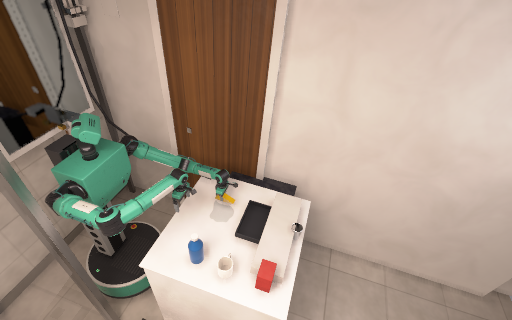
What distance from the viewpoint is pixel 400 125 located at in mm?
1633

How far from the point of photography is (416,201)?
1.942m

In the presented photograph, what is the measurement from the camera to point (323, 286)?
90.69 inches

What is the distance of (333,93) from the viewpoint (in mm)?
1639

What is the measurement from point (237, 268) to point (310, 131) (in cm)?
101.8

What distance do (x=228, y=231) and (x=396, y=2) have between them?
1.523 metres

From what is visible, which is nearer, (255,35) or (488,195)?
(255,35)

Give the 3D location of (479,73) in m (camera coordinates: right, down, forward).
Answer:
(1.142, -0.442, 1.345)

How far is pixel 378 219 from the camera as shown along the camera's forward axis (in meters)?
2.166

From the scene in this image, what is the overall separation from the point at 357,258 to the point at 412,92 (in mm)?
1692

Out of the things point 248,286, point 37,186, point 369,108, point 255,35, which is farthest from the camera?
point 37,186

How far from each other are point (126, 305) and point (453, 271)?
2729 millimetres

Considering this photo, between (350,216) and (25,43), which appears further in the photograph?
(350,216)

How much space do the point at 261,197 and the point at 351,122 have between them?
0.793m

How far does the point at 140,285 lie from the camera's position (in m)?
2.012

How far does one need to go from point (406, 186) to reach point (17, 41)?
262.9cm

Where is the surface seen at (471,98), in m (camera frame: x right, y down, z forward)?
(1.166, -0.333, 1.425)

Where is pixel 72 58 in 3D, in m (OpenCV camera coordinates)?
(-1.291, -0.714, 1.852)

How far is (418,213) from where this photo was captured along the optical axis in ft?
6.574

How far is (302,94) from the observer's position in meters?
1.705

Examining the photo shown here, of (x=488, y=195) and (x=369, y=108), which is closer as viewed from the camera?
(x=369, y=108)

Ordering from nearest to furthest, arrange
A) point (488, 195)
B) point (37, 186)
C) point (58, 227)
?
point (488, 195) < point (37, 186) < point (58, 227)

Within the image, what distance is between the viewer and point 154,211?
2750 millimetres
